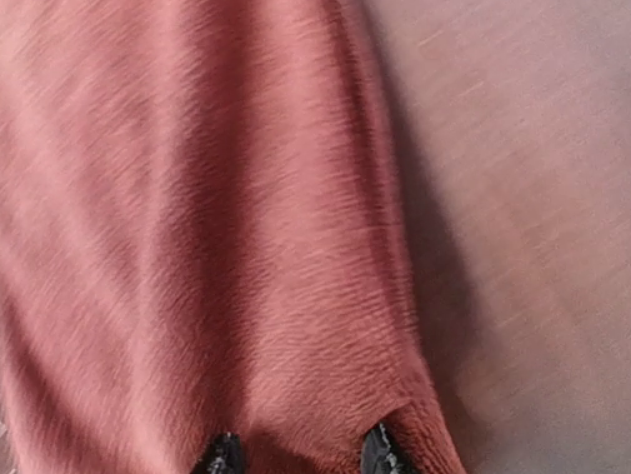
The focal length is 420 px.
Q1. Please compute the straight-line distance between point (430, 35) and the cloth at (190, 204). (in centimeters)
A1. 7.4

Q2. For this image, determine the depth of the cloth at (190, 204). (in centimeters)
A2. 10.4

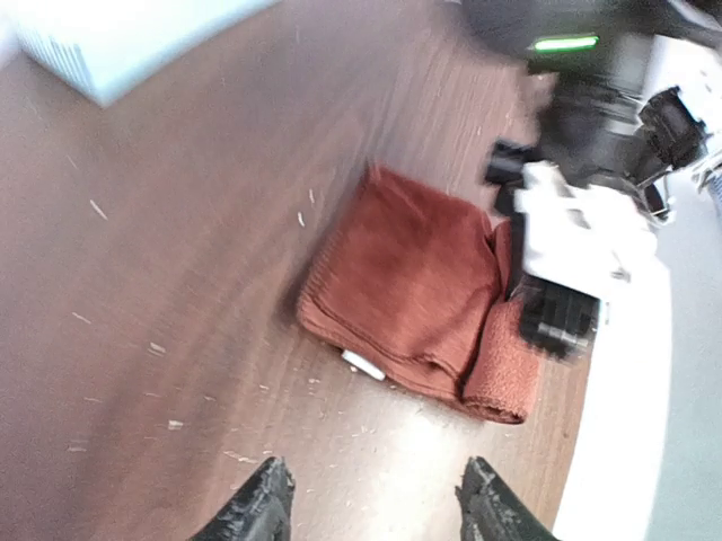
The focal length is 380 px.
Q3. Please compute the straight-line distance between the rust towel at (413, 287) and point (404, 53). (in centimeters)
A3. 29.9

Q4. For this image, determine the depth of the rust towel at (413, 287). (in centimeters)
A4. 26.7

